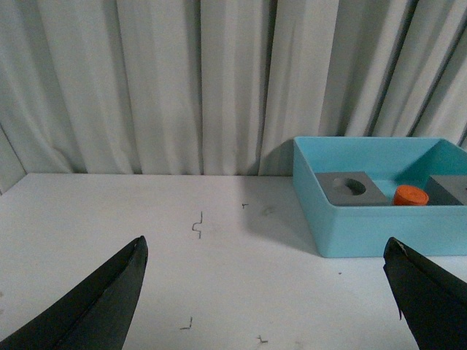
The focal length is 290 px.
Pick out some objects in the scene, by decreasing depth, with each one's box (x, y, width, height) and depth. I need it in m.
- blue storage bin: [293, 137, 174, 120]; 0.617 m
- gray foam block: [425, 175, 42, 30]; 0.474 m
- gray foam block: [315, 171, 75, 35]; 0.472 m
- orange round cap: [393, 185, 36, 21]; 0.455 m

